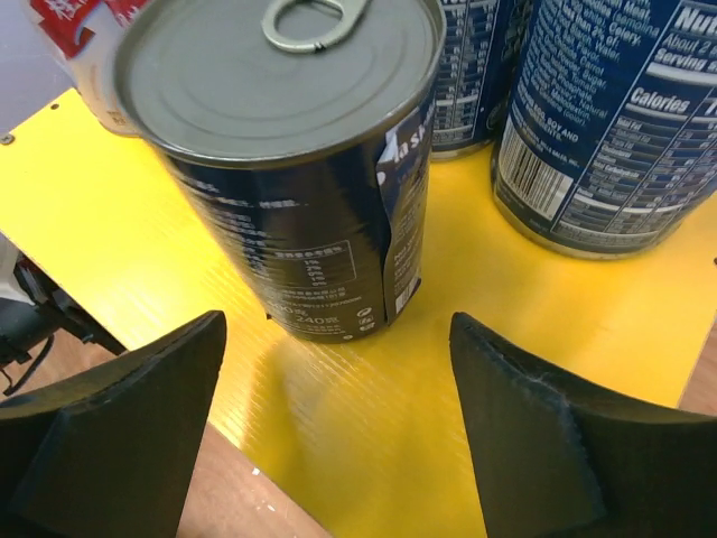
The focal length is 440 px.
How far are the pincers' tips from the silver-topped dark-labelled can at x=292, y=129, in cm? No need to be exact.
Around 8 cm, I'd say.
